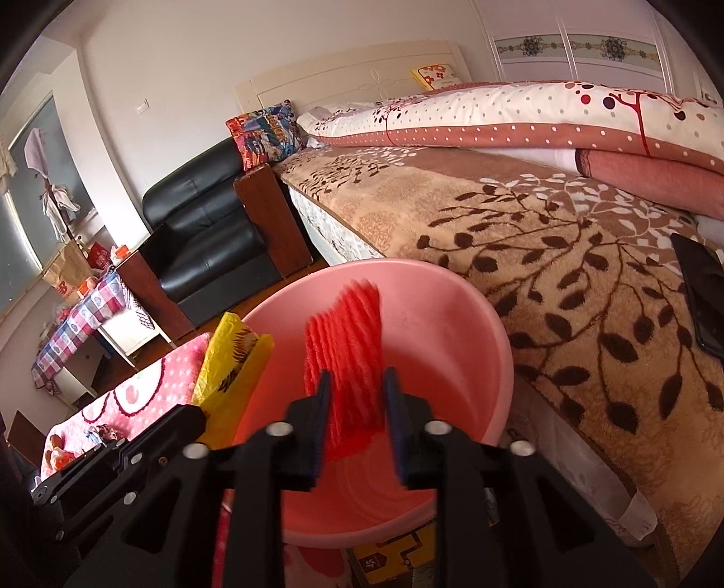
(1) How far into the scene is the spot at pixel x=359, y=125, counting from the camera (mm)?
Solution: 768 mm or so.
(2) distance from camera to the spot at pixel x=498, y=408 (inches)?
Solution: It's 4.4 in away.
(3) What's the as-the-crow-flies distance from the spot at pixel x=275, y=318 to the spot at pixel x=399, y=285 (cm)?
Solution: That's roughly 11.8 cm.
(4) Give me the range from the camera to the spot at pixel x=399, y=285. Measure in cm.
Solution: Looks like 24.1 cm.
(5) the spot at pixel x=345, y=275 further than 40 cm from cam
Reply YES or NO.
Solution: NO
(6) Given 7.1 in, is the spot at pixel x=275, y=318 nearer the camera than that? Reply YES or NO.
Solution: NO
